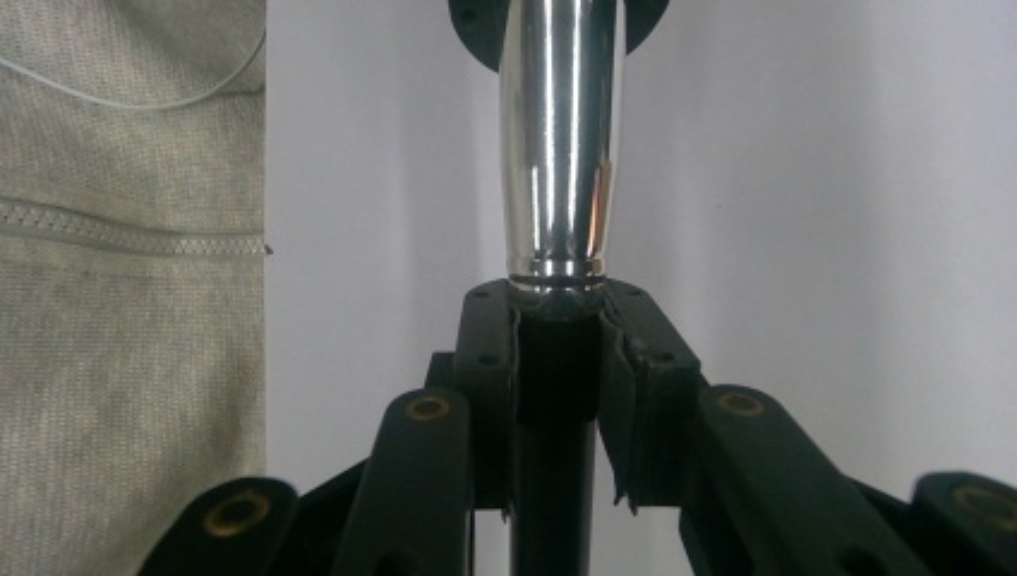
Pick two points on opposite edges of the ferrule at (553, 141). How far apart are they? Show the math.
Physical size ≈ 1.8 cm
Edge pixels: (502, 141), (617, 141)
Size in pixels = 617 − 502 = 115 px
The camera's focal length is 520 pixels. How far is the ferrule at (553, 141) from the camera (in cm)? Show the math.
Distance = focal length × physical size / size in pixels = 520 × 1.8 / 115 = 8.1 cm
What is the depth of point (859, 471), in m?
0.15
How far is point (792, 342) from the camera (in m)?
0.15
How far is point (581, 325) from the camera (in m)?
0.09
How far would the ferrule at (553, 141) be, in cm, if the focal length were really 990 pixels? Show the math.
Distance = focal length × physical size / size in pixels = 990 × 1.8 / 115 = 15.5 cm
